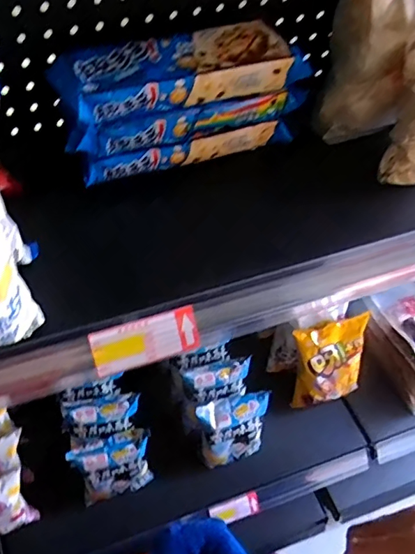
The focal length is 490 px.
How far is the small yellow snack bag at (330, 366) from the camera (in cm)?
94.8
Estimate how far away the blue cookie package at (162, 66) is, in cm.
45.2
